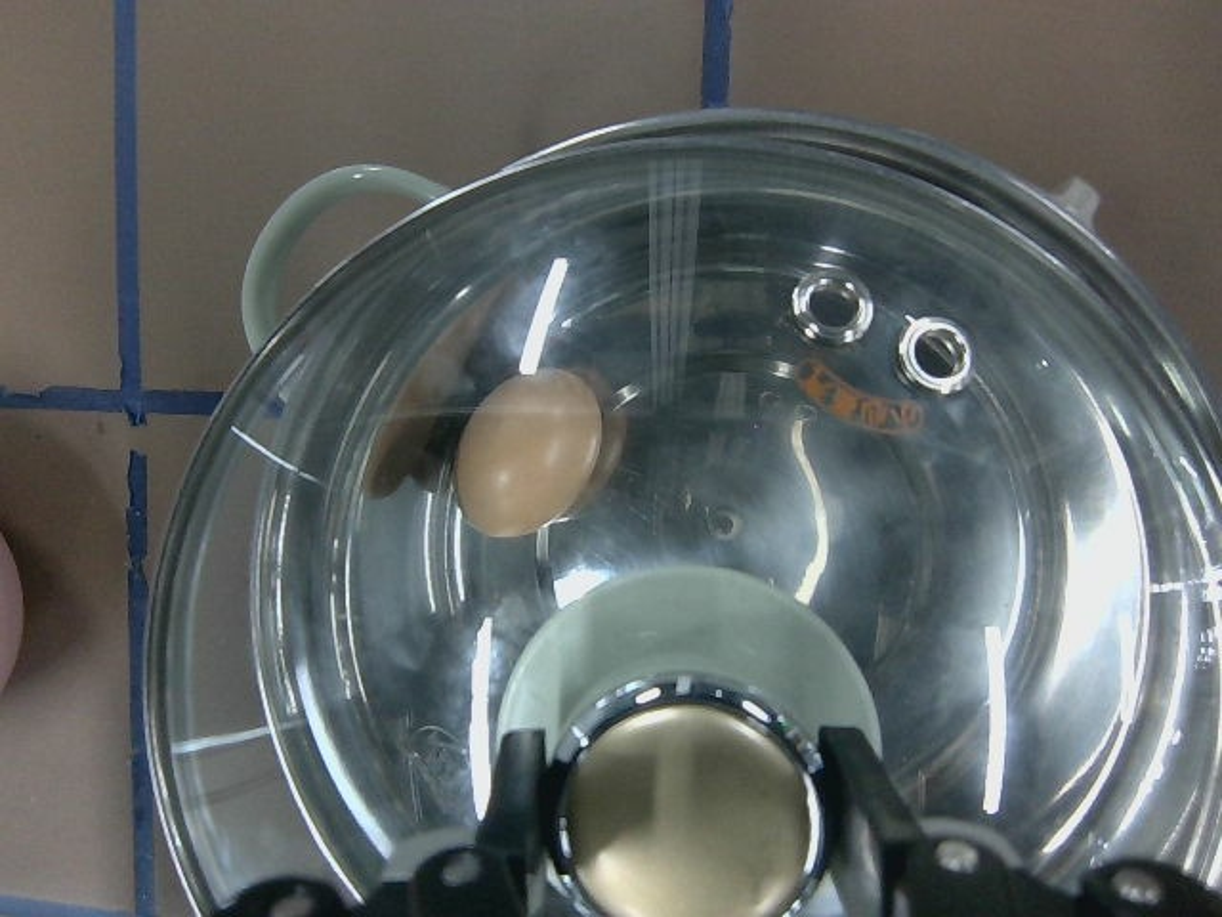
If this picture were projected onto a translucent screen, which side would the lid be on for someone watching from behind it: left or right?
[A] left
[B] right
[A]
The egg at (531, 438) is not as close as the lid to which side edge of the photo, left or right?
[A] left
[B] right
[B]
